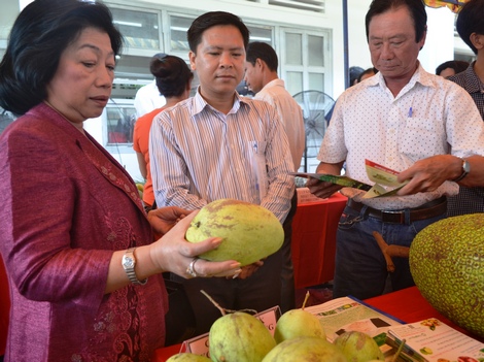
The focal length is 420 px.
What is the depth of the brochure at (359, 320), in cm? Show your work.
Edges: (306, 309), (386, 332)
Physical span: about 23.6 cm
Span in the image = sqrt((386 - 306)^2 + (332 - 309)^2) = 83 px
Distance from the camera = focal length * physical span / span in the image = 420 * 23.6 / 83 = 119.4 cm
